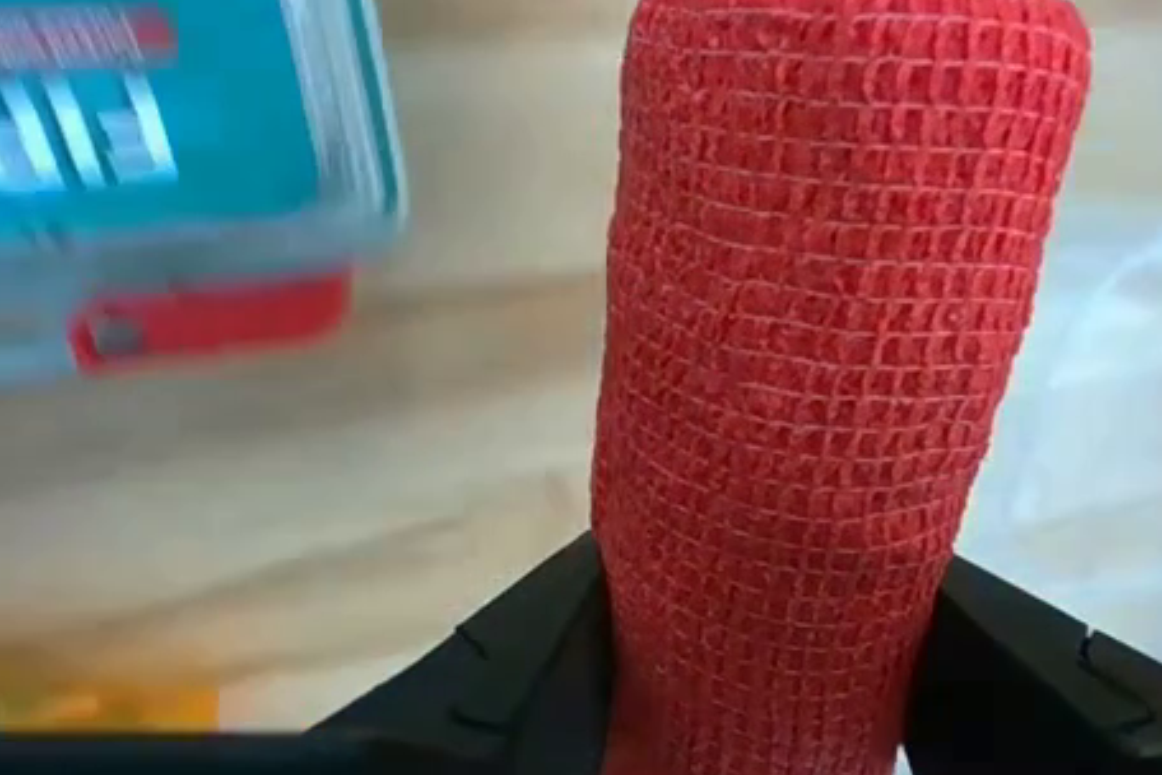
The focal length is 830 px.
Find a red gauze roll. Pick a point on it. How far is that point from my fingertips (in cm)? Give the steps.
Where the fingertips would meet: at (751, 558), depth ≈ 11.0 cm
Red gauze roll: at (821, 383), depth ≈ 6.9 cm
Ahead = object depth - fingertip depth = 6.9 - 11.0 = -4.1 cm
Right of the fingertips ≈ 0.2 cm
Down from the fingertips ≈ -2.2 cm
Distance = sqrt(ahead^2 + right^2 + down^2) = sqrt((-4.1)^2 + 0.2^2 + (-2.2)^2) = 4.7 cm
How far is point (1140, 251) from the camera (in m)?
0.214
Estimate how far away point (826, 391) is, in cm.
6.8
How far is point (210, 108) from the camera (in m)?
0.107
